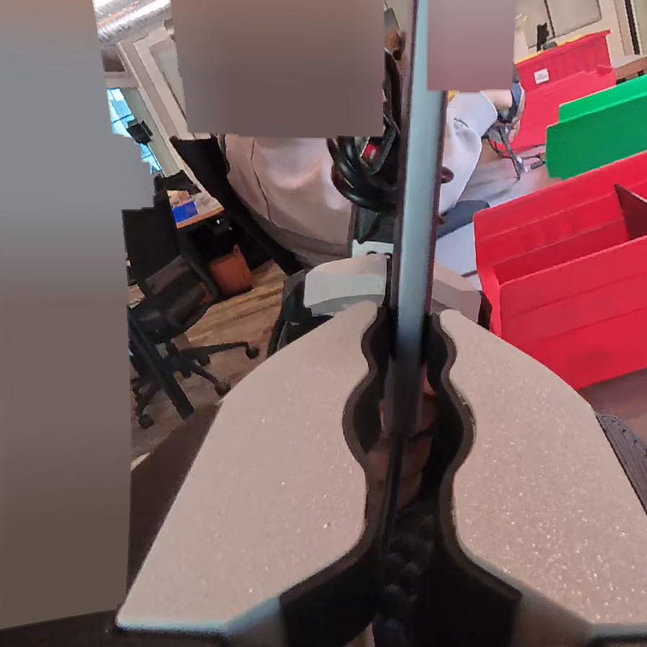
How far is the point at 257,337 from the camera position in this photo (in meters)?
3.509

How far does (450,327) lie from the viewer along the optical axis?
11.5 cm

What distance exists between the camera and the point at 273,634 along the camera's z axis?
0.065m

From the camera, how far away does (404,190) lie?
0.407ft

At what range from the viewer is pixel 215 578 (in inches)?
2.74

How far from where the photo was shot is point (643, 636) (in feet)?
0.186

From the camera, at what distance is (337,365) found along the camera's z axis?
106mm
